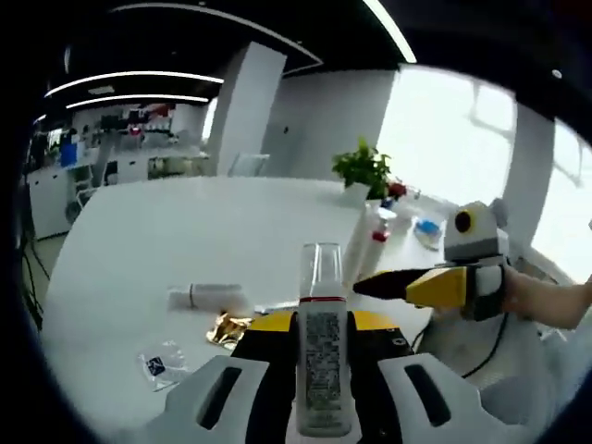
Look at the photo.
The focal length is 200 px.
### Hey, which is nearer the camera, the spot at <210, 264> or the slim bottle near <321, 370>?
slim bottle near <321, 370>

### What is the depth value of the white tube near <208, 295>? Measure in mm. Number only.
241

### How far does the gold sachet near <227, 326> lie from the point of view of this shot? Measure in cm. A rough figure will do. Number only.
23

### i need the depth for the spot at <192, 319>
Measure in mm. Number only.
216

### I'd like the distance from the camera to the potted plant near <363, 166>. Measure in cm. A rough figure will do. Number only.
103

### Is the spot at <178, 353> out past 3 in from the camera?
yes

